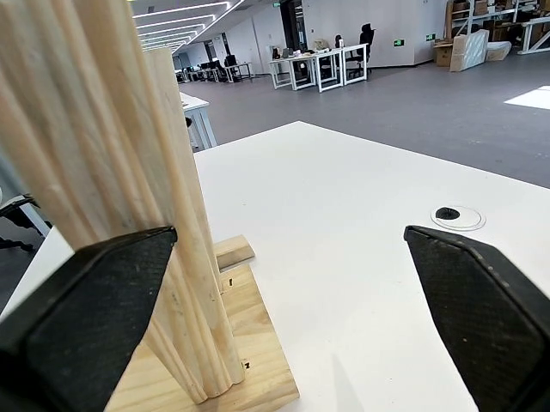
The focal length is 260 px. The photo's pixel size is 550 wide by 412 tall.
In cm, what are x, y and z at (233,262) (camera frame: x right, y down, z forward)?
(-6.4, 5.4, 32.1)

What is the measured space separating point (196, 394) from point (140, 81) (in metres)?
0.17

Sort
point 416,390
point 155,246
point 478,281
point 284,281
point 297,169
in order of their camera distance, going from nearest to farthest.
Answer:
point 478,281 → point 155,246 → point 416,390 → point 284,281 → point 297,169

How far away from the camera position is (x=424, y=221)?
0.33 meters

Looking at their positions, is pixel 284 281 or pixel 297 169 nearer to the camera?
pixel 284 281

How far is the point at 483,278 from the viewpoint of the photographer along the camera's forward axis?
2.38 inches

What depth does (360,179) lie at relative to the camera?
1.504ft

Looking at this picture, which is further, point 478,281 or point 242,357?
point 242,357

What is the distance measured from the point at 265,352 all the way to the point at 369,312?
0.10m

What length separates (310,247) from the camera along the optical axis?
33.3 cm

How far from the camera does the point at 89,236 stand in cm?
8.4

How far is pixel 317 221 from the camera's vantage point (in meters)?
0.38

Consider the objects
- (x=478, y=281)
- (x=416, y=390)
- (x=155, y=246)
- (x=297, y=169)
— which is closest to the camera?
(x=478, y=281)

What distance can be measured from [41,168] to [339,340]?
0.22 m

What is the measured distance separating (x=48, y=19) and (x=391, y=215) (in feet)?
1.18

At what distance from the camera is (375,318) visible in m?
0.23

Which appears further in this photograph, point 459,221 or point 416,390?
point 459,221

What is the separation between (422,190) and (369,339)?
0.842 feet

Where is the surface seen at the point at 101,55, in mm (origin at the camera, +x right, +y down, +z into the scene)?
(-48, -43, 68)

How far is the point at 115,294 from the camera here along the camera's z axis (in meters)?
0.07

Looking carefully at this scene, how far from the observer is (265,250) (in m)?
0.35

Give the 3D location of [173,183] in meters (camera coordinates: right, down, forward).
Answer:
(-0.040, -0.013, 0.092)
